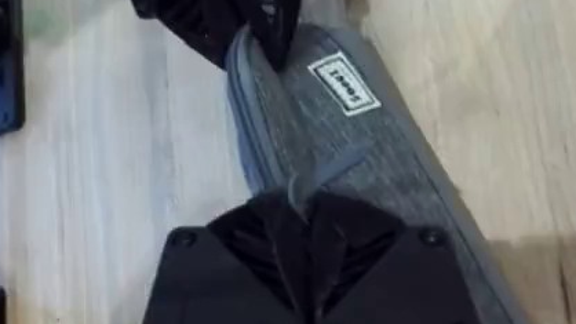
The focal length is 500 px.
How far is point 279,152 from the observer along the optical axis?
21.2 cm

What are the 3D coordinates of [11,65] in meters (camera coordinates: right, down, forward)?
(-0.229, -0.080, 0.426)

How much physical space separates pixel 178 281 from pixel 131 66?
0.28 m

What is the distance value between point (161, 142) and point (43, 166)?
0.397 ft

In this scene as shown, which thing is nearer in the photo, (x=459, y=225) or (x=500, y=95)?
(x=459, y=225)

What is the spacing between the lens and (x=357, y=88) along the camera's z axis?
0.23 metres

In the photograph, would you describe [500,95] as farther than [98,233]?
No

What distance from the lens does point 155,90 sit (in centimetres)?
36.4

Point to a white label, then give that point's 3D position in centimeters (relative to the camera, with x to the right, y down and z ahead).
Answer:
[343, 84], at (2.6, -3.6, 23.3)

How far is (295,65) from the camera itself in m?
0.24

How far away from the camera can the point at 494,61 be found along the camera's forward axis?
26.0 centimetres

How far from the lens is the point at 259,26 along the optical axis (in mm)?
239

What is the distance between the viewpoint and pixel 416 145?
22.9cm

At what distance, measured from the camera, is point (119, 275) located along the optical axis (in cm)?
36.4

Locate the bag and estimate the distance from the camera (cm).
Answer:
(389, 163), 22.3 cm

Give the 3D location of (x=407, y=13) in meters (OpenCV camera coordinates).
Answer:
(0.068, -0.085, 0.284)

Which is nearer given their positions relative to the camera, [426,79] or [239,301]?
[239,301]

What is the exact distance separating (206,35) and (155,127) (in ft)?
0.43

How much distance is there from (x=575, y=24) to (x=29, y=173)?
0.40 meters
